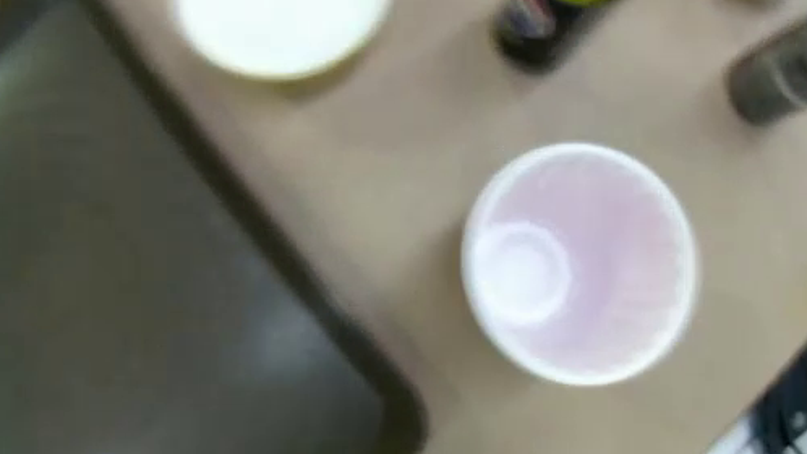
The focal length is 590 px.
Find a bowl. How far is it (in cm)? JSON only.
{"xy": [579, 248], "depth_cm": 30.6}
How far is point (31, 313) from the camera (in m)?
0.286
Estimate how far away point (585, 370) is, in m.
0.235
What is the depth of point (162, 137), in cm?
30.0
